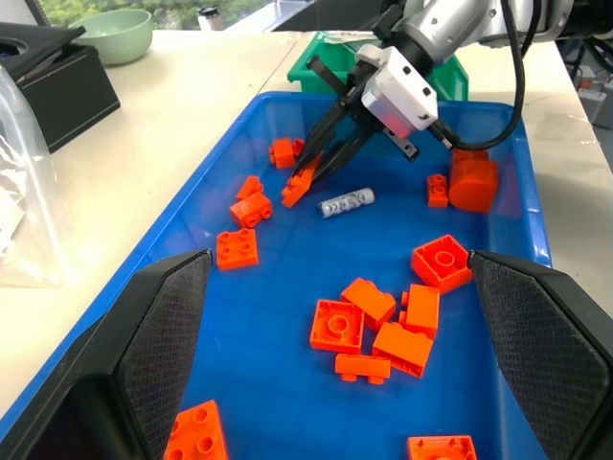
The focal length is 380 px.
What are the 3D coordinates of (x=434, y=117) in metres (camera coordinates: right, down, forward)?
(0.080, -0.073, 0.236)

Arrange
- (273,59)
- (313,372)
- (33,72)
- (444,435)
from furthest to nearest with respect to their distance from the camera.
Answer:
(273,59) → (33,72) → (313,372) → (444,435)

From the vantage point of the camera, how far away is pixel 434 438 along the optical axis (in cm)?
17.9

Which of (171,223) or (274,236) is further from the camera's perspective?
(274,236)

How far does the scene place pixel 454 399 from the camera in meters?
0.20

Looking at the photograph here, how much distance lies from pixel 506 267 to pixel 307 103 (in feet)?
0.98

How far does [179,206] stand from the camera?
0.827ft

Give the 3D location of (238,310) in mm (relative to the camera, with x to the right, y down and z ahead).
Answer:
(-46, 53, 257)

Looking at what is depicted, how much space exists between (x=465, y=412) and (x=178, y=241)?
200mm

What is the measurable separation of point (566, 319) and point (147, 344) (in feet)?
0.24

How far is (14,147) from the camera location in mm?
287

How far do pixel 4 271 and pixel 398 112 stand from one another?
0.32 metres

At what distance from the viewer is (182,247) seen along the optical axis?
256mm

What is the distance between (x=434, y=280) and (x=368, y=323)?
0.167 ft

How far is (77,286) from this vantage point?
288 millimetres

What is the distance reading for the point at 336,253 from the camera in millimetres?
284

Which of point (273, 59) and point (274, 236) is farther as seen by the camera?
point (273, 59)

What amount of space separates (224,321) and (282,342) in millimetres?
43

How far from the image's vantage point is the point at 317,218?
313 mm

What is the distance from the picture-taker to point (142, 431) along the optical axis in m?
0.06

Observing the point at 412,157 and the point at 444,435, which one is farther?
the point at 412,157

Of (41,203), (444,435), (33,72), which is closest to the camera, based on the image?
(444,435)

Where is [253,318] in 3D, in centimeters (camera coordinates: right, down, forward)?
(-3.6, 5.7, 25.0)
